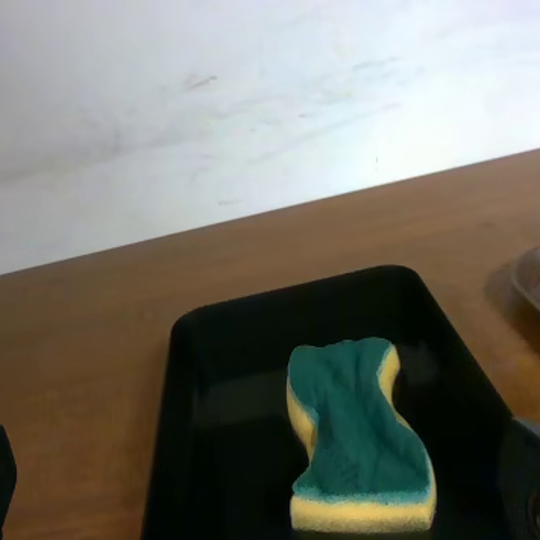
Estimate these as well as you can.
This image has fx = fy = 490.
**how far away is the sponge from the gripper's fingertips in x, y and z? use m and camera axes x right, y down, z forward, measuring from the fingertips.**
(0.050, 0.067, 0.134)

